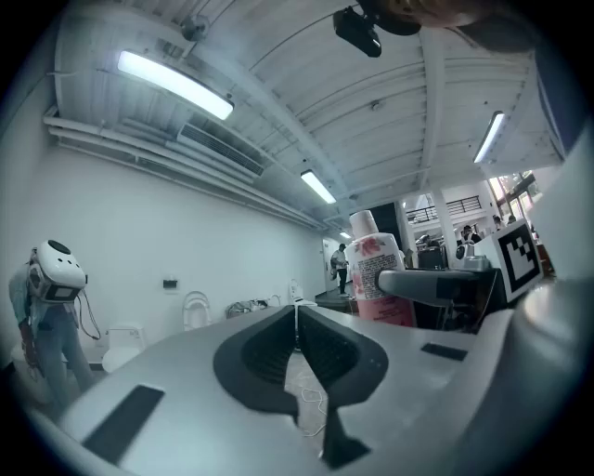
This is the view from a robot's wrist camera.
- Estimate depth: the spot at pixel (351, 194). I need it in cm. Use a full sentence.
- The spot at pixel (351, 194) appears at a camera distance of 270.9cm.
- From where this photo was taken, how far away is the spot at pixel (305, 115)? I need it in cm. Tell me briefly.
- The spot at pixel (305, 115) is at a depth of 138.4cm.
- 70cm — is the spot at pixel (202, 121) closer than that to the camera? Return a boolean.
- False
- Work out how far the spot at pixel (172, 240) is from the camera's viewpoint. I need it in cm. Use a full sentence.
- The spot at pixel (172, 240) lies at roughly 154.2cm from the camera.
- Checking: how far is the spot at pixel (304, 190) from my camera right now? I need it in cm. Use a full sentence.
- The distance from the camera to the spot at pixel (304, 190) is 305.3cm.
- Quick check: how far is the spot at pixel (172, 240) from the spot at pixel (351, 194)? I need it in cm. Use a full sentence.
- The vector from the spot at pixel (172, 240) to the spot at pixel (351, 194) has a length of 316.4cm.
